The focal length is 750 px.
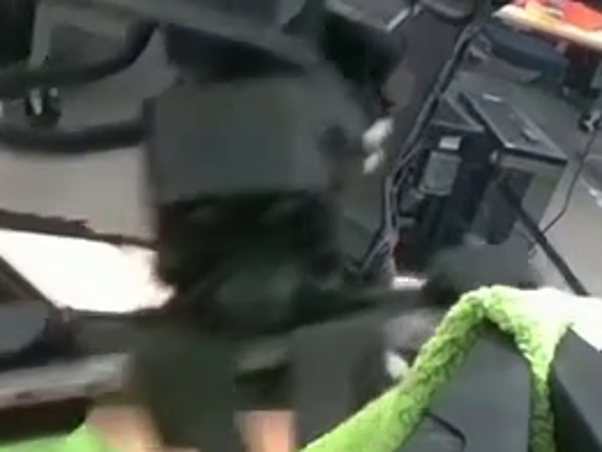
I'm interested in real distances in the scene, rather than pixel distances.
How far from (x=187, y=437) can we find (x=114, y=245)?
0.461 meters

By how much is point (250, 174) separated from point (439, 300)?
0.081 metres

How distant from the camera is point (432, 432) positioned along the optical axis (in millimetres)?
70

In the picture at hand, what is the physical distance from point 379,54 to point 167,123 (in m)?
0.137

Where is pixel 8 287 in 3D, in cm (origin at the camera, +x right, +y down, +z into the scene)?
(-15.9, 3.4, 46.1)

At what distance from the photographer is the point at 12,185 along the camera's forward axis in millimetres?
2163

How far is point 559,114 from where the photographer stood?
345.6 centimetres

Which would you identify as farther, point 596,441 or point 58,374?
point 58,374

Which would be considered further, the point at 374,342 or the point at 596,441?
the point at 374,342

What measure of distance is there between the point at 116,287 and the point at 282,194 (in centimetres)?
42.1

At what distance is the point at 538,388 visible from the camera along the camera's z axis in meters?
0.083

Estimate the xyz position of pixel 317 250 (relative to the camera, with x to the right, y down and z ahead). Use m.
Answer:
(0.006, 0.007, 0.230)

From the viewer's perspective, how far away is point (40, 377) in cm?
23.4

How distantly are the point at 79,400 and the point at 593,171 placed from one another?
353.6 cm

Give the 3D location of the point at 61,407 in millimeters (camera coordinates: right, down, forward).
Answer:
(-68, 53, 238)

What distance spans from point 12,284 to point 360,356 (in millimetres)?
290

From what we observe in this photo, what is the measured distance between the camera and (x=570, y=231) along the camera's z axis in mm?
2825

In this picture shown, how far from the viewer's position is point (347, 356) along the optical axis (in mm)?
231

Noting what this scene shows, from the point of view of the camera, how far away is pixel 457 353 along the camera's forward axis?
9.9 cm

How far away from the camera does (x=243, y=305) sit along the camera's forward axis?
22.4 cm
